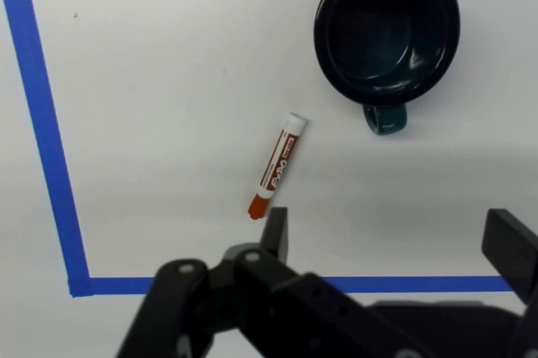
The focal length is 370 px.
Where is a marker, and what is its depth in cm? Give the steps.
Pixel: (277, 166)
Endpoints: (252, 218), (299, 115)
Apparent size = sqrt((299 - 252)^2 + (218 - 115)^2) = 113 px
Physical size ≈ 12.3 cm
Depth = focal length * physical size / apparent size = 370 * 12.3 / 113 = 40.3 cm
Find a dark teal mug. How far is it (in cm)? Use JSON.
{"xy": [377, 54], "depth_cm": 33.3}
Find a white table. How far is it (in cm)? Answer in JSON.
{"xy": [168, 124], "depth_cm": 36.1}
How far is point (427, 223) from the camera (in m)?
0.419
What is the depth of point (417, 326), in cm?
8.8
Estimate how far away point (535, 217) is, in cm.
42.4
